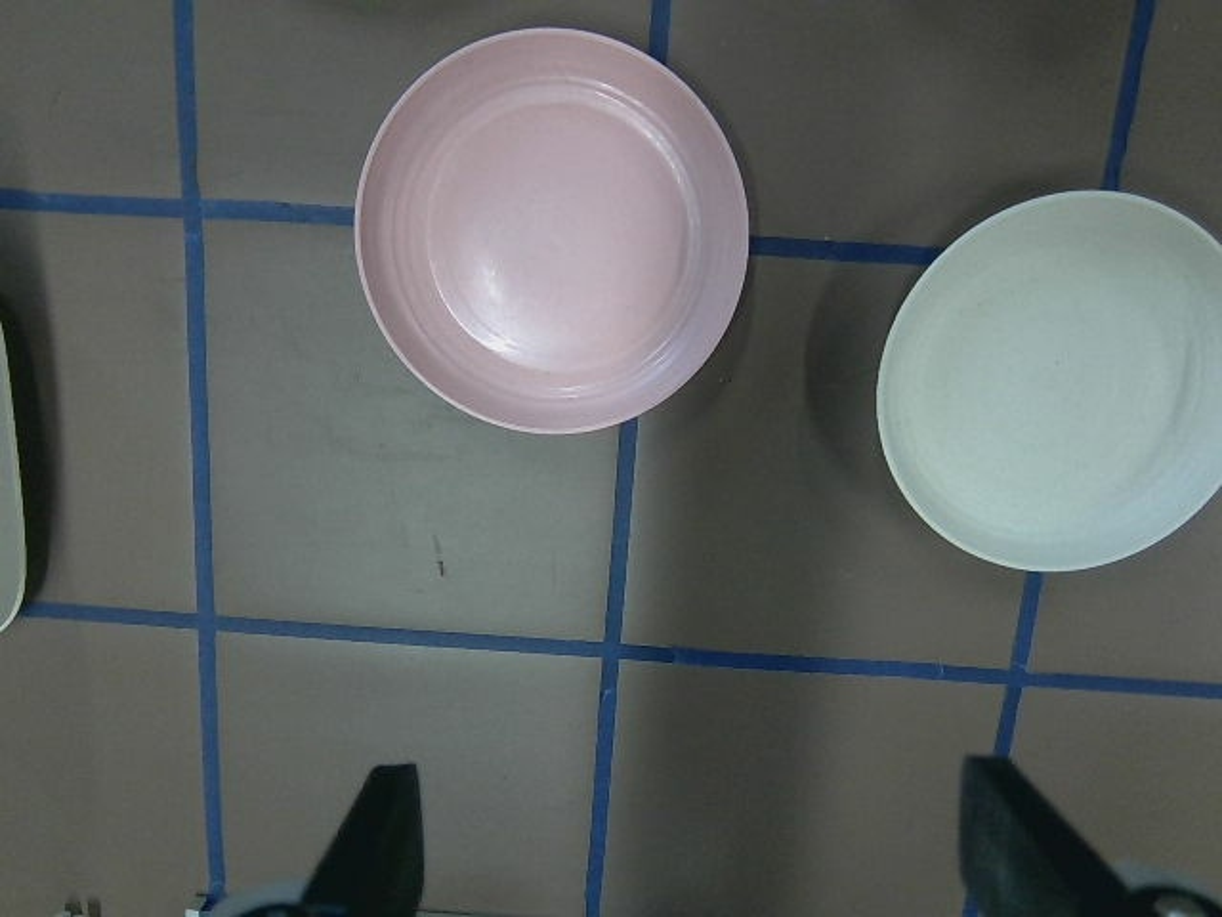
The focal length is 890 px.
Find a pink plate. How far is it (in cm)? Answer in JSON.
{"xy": [554, 201], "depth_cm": 46.1}
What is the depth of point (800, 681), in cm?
52.4
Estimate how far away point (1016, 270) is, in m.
0.460
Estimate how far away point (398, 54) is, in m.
0.445
